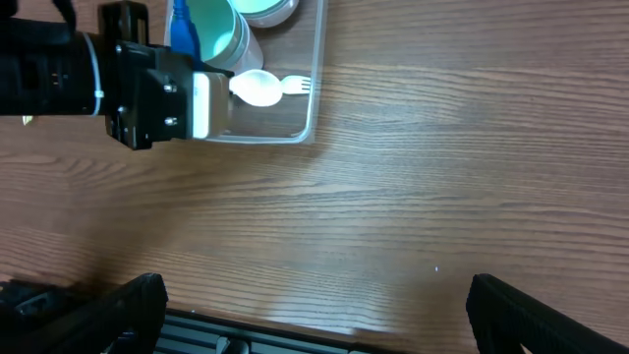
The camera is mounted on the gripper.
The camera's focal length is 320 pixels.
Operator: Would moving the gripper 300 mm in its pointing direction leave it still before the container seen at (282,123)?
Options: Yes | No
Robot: Yes
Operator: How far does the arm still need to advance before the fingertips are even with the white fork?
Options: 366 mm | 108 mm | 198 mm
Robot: 366 mm
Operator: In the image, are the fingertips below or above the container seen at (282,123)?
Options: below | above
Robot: below
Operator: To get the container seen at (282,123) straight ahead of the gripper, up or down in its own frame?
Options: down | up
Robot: down
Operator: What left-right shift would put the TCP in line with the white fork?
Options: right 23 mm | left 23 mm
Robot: left 23 mm
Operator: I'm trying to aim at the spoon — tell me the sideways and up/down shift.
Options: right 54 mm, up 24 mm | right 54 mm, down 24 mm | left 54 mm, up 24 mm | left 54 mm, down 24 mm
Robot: left 54 mm, up 24 mm
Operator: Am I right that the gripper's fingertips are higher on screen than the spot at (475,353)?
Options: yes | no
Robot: yes
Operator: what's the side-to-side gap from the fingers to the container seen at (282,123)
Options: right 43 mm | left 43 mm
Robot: left 43 mm
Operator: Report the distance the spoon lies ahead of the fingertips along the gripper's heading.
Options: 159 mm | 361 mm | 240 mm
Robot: 240 mm
